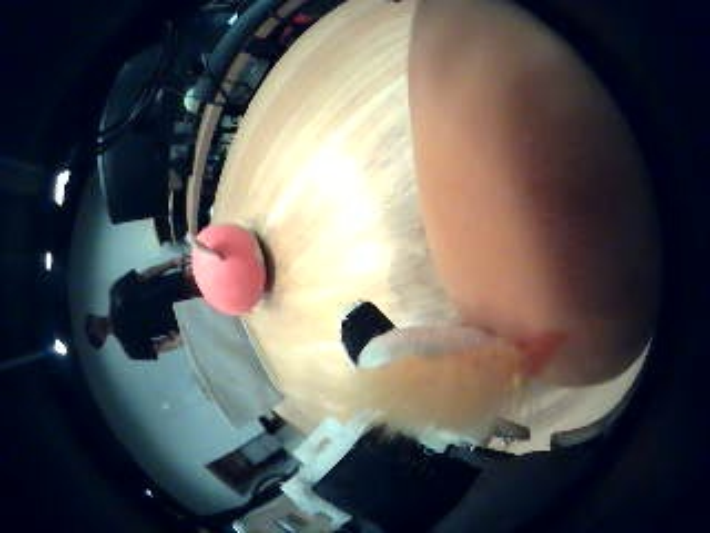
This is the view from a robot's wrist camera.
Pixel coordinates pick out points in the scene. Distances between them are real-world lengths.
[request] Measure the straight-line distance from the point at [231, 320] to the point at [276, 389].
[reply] approximately 8.2 inches
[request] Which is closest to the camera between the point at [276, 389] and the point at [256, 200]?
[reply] the point at [256, 200]
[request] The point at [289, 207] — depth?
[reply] approximately 6.4 inches
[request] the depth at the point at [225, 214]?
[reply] approximately 12.8 inches
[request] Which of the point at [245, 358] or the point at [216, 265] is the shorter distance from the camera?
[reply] the point at [216, 265]
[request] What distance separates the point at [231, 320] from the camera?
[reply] approximately 13.5 inches
